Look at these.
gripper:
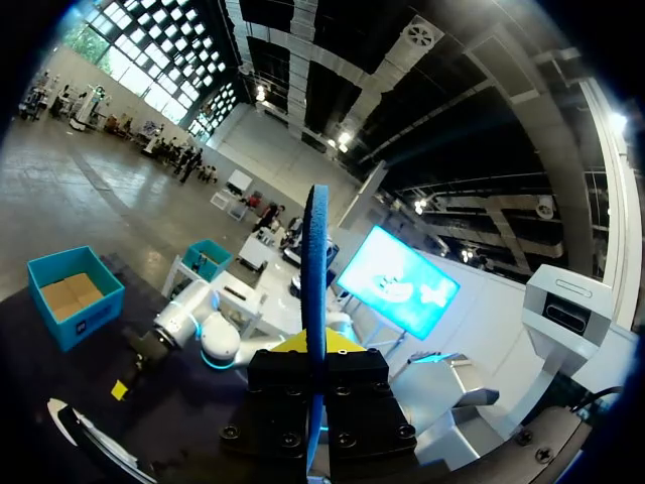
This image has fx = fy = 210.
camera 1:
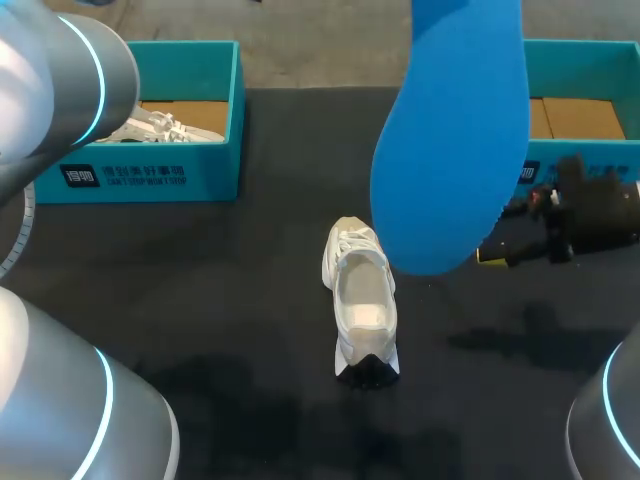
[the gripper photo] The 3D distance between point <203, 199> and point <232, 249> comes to 10.9 feet.
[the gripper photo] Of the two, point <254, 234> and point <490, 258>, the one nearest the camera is point <254, 234>.
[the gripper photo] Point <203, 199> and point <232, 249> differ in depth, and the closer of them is point <232, 249>.
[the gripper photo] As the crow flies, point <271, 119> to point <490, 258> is 35.7 feet.
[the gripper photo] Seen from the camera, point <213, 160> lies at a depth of 25.2 feet.
